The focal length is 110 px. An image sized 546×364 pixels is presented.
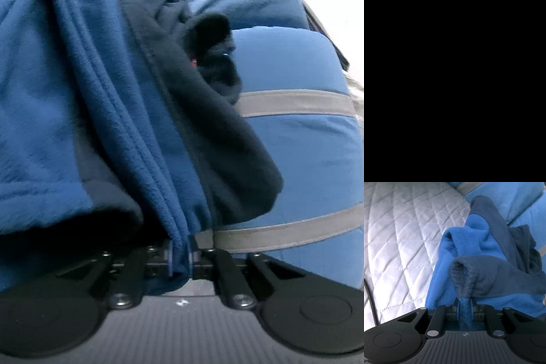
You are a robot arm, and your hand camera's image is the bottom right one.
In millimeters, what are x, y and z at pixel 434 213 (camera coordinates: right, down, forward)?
(-44, -121, 203)

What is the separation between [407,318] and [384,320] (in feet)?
0.162

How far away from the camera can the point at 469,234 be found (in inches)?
6.90

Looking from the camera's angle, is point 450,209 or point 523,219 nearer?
point 450,209

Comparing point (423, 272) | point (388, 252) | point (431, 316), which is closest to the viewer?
point (431, 316)

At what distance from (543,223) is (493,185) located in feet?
0.761

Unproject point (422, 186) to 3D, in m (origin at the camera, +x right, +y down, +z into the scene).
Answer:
(-0.086, -0.215, 0.204)

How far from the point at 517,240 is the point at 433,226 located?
272 mm

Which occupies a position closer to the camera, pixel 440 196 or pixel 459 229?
pixel 459 229

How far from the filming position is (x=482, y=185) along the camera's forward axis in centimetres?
24.2

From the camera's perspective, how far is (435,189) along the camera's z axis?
0.752 ft

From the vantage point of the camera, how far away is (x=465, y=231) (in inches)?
6.79

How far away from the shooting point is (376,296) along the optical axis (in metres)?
0.101

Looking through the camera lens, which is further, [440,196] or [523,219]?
[523,219]

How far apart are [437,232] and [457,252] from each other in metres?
0.063

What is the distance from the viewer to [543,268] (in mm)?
406

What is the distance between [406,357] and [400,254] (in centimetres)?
12.8

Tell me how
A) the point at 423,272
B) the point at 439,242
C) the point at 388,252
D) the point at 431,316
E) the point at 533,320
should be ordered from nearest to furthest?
the point at 533,320, the point at 431,316, the point at 388,252, the point at 423,272, the point at 439,242

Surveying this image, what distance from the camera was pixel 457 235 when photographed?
164mm

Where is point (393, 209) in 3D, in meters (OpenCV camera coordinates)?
(-0.108, -0.109, 0.146)

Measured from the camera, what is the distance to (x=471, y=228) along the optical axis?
7.45 inches

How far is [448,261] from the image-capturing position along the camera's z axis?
0.151 m

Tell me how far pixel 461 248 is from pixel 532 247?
314 mm
